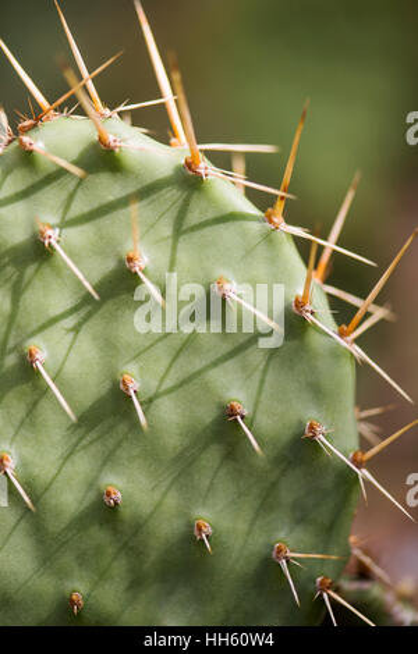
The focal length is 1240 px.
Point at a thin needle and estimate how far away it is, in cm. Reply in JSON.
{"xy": [290, 164], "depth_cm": 30.9}
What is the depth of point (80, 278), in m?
0.305
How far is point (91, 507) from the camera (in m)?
0.308
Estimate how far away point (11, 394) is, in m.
0.307
